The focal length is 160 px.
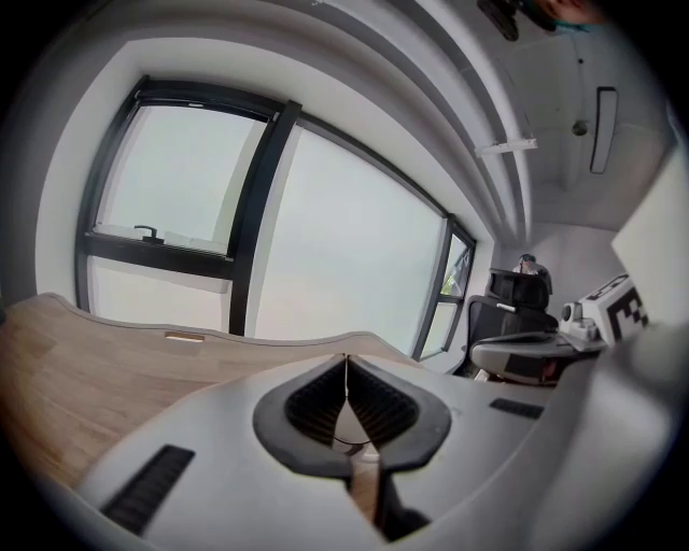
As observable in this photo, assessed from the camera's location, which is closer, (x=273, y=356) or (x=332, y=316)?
(x=273, y=356)

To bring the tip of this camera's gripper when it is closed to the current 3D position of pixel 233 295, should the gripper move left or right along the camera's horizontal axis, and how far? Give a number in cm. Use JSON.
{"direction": "left", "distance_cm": 50.1}

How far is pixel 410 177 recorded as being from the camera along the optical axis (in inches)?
43.57

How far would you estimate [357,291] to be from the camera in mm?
1115

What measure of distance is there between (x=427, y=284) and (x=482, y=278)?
3.794ft

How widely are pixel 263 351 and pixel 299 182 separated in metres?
0.82

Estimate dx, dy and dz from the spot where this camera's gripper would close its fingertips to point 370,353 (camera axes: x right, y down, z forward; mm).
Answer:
(84, 215, 411)

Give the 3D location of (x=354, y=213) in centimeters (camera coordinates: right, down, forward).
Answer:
(6.9, -39.7, 100.3)

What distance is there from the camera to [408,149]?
811mm

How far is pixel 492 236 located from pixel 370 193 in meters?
1.82

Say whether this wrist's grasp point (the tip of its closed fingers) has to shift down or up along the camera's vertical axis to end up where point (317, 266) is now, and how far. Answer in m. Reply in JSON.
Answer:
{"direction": "up", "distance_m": 0.106}

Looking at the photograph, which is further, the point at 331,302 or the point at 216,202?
the point at 331,302

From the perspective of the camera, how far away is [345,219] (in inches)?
38.36

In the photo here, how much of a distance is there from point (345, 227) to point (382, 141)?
591 millimetres

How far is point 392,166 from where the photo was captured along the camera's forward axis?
3.326 feet

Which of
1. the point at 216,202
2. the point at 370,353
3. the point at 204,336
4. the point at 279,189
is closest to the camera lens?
the point at 204,336

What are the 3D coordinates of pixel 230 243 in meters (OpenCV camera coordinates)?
(-0.489, -0.137, 0.616)

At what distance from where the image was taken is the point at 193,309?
61.5 cm

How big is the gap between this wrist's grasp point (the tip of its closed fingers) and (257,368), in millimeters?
340

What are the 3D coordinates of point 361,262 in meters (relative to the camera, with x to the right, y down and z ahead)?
(0.117, -0.090, 1.088)

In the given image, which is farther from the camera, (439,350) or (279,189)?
(439,350)

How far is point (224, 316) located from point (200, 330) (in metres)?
0.34

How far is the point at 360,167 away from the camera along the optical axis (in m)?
0.96

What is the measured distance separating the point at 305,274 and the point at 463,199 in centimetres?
142.5

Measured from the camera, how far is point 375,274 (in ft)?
3.83

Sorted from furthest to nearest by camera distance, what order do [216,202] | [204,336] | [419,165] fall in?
[419,165], [216,202], [204,336]

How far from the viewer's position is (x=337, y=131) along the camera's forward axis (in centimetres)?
77.8
